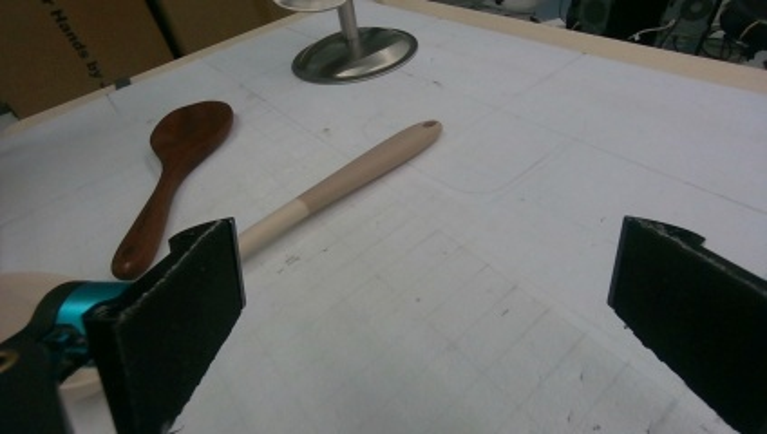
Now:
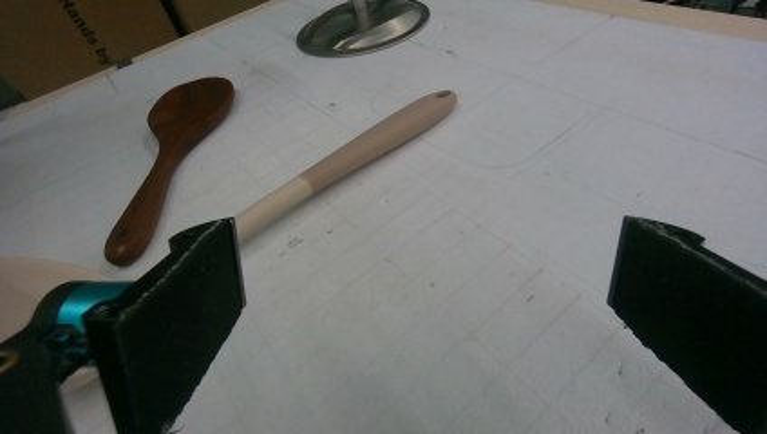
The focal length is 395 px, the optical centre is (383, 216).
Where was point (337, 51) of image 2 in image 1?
[331, 78]
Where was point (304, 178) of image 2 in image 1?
[301, 200]
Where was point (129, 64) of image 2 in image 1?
[128, 84]
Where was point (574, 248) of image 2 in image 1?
[544, 267]
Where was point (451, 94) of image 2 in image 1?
[437, 124]
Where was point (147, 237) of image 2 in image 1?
[152, 254]
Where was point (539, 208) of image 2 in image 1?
[515, 231]
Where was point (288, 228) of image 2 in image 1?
[286, 247]
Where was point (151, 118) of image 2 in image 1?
[153, 139]
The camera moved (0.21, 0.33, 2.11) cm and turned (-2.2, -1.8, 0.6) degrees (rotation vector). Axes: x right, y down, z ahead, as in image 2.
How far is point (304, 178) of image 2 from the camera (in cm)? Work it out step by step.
Match in image 1: (301, 200)
Lens distortion: small
Without the rotation = (301, 200) rotated by (2.2, 1.8, -0.6) degrees = (313, 186)
Shift in x = 313 − 304 = 9 px, too small to triangulate
Depth by eye ≈ 23.4 cm
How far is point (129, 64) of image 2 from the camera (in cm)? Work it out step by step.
Match in image 1: (128, 84)
Lens distortion: small
Without the rotation = (128, 84) rotated by (2.2, 1.8, -0.6) degrees = (141, 72)
Shift in x = 141 − 129 = 12 px
Pixels from centre = 141 − 383 = -242 px
Depth = (focal length × move right − pixels from centre × move ahead) ÷ shift = (395 × 0.21 − (-242) × 2.11) ÷ 12 = (82.95 − (-510.62)) ÷ 12 = 593.57 ÷ 12 = 49.5 cm
